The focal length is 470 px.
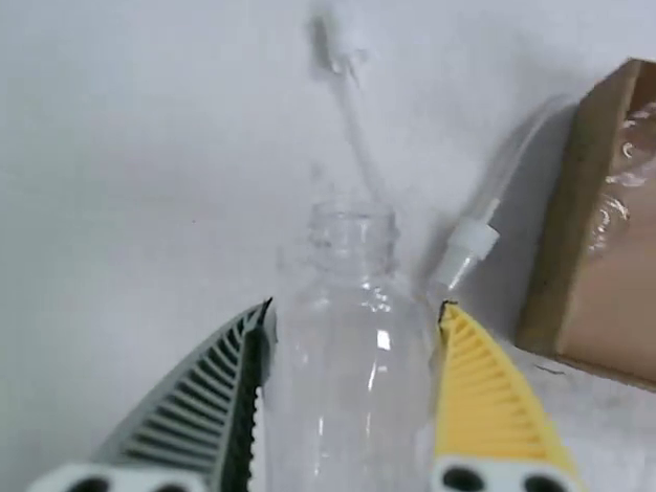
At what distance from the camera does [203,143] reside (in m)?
0.295

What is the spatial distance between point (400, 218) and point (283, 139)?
0.088m

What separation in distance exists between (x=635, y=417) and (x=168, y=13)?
378 millimetres

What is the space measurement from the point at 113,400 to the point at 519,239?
10.04 inches

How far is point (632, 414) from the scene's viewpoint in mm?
269

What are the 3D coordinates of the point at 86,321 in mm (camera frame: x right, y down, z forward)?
(-141, 44, 276)

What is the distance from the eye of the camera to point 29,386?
268mm

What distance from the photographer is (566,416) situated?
26.9 centimetres

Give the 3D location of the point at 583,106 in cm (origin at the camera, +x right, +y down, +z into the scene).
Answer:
(16.0, -8.8, 29.8)

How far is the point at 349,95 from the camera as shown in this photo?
0.986 feet

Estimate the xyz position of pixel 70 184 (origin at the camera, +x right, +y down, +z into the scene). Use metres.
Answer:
(-0.157, -0.037, 0.290)

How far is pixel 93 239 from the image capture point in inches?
11.20

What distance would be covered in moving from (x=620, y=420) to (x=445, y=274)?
12.8 centimetres

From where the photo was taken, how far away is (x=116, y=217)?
0.941ft

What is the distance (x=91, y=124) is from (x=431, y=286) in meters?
0.233

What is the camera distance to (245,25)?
30.9cm

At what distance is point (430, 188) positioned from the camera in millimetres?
291

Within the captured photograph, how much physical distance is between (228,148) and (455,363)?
227 millimetres
